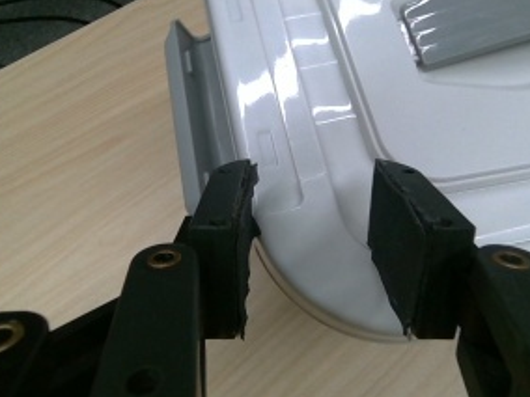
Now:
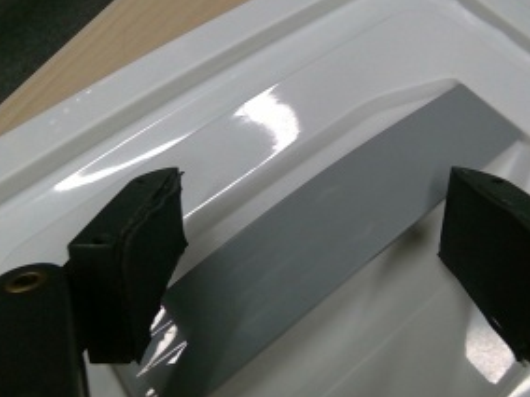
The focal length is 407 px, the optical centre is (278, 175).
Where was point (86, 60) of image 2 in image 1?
out of view
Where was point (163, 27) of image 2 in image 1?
out of view
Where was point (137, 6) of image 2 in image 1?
out of view
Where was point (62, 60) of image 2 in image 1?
out of view
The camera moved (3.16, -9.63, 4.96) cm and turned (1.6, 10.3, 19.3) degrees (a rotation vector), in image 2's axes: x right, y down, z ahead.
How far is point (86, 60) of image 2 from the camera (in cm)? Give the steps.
Same point in image 1: out of view, so can't triangulate
Depth by eye ≈ 31.3 cm
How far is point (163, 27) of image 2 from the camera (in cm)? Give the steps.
Same point in image 1: out of view, so can't triangulate
Depth by eye ≈ 33.1 cm
